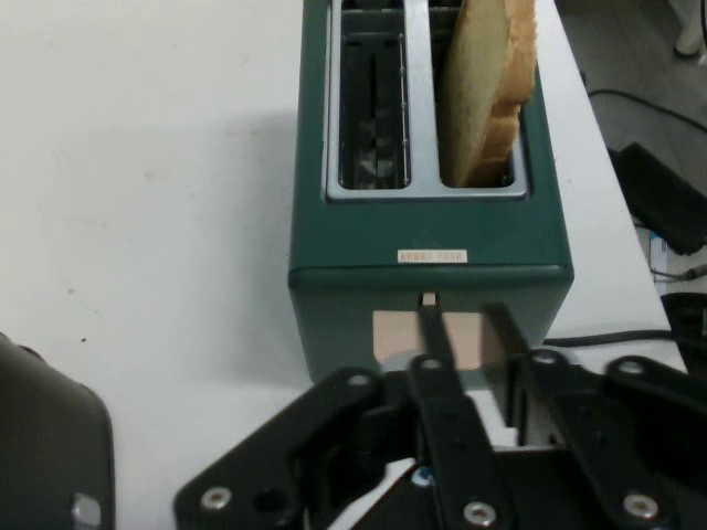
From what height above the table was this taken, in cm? 41 cm
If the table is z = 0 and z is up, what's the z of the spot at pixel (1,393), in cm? 13 cm
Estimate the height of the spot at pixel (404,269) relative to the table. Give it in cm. 16 cm
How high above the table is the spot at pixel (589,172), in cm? 0 cm
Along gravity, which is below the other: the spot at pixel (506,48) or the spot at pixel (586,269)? the spot at pixel (586,269)
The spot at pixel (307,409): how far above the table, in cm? 28 cm
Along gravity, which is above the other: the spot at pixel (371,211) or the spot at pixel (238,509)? the spot at pixel (238,509)
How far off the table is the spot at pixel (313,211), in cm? 16 cm
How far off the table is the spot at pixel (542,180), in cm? 16 cm
